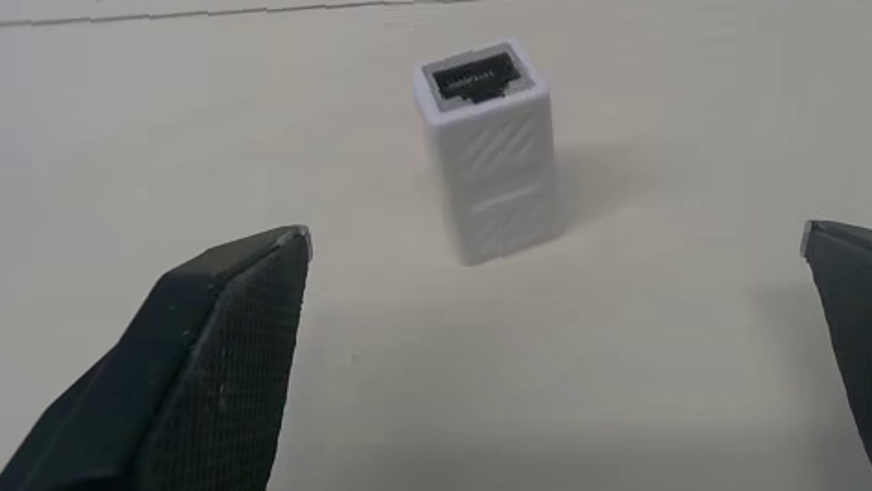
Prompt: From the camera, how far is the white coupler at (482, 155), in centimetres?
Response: About 12.5 cm.

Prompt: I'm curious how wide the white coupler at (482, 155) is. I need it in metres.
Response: About 0.020 m.

